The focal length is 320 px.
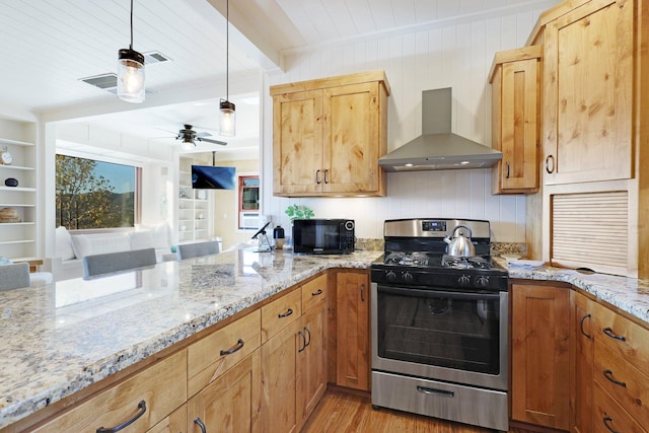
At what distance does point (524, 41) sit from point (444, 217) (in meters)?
1.43

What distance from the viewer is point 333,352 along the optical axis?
2176 millimetres

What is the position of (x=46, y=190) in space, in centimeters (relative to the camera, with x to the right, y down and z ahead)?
(-411, -39, 468)

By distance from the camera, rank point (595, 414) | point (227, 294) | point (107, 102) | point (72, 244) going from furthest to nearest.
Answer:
point (72, 244), point (107, 102), point (595, 414), point (227, 294)

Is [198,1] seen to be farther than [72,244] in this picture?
No

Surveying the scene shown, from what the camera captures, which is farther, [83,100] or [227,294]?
[83,100]

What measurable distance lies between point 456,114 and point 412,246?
1.12m

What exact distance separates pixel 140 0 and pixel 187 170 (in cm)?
556

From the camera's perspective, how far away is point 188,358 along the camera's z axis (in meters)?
0.92

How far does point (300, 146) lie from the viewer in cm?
262

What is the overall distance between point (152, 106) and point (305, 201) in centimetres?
250

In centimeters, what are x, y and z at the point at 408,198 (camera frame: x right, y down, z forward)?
(71, -15, 268)

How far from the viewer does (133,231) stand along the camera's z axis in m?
6.10

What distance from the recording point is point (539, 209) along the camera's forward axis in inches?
81.6

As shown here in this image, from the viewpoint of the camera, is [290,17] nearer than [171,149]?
Yes

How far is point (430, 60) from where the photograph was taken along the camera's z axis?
2605mm

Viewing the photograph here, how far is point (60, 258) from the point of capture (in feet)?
15.4

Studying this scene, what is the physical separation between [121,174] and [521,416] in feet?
22.5

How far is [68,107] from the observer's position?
445cm

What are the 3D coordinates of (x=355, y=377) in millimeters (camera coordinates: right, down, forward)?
(208, 1086, 2137)

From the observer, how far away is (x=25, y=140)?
15.2ft

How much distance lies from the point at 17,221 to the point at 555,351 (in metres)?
6.25

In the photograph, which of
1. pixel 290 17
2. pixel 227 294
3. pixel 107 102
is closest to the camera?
pixel 227 294
